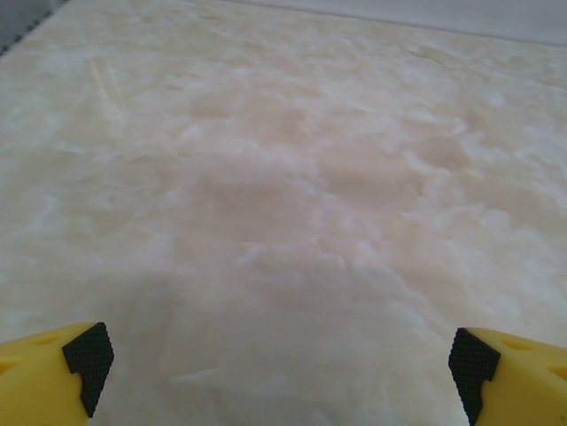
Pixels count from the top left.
(1) Where along the depth axis is the spot at [275, 116], counting from the camera? Tell me briefly.
Solution: Looks like 25.9 cm.
(2) I'd like the distance from the camera to the spot at [402, 228]. Answer in a sentence.
Solution: I'd say 20.4 cm.
(3) Looking at this photo, would you say the spot at [288, 163] is nearer to the camera than the spot at [522, 295]? (Y/N)
Solution: N
(4) Can you measure the spot at [402, 228] to the spot at [100, 233]? Answer in a sentence.
Solution: They're about 16.9 cm apart.
(5) If I drew a straight line from the spot at [215, 88] to the spot at [178, 319], how long would it be? Answer in a sentence.
Solution: The distance is about 18.8 cm.
(6) Say how far the spot at [522, 295] is from the spot at [275, 116]. Tell me briefly.
Solution: Somewhere around 19.1 cm.
(7) Give me the range from the camera to the spot at [178, 319]. Tell me briefly.
Solution: Depth: 16.2 cm.
